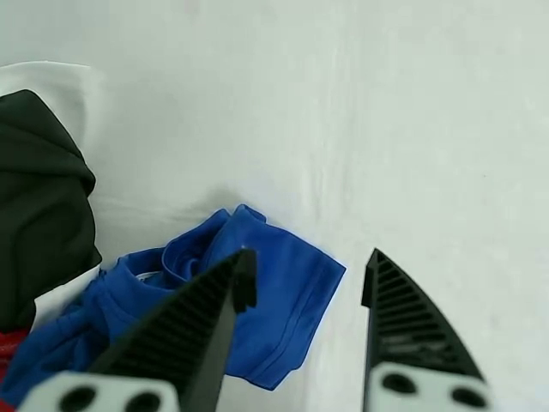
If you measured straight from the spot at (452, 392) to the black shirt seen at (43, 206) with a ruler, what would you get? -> That's roughly 22.9 cm.
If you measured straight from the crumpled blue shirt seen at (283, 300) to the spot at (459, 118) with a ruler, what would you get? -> That's roughly 16.4 cm.
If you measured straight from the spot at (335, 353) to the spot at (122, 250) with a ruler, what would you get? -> That's roughly 17.1 cm.
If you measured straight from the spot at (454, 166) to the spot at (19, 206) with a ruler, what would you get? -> That's roughly 26.2 cm.
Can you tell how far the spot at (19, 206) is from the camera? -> Estimated at 21.7 cm.
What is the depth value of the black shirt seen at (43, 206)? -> I'd estimate 22.6 cm.
